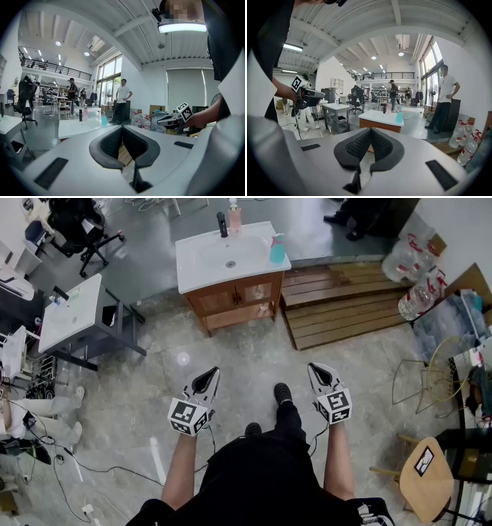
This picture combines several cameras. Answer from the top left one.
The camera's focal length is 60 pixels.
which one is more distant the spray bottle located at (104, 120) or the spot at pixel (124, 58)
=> The spot at pixel (124, 58).
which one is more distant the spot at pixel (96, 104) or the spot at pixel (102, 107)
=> The spot at pixel (96, 104).
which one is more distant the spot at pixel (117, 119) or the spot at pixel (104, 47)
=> The spot at pixel (104, 47).
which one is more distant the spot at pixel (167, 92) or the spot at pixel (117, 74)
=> The spot at pixel (117, 74).
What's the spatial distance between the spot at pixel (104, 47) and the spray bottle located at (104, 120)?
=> 6.28 meters.
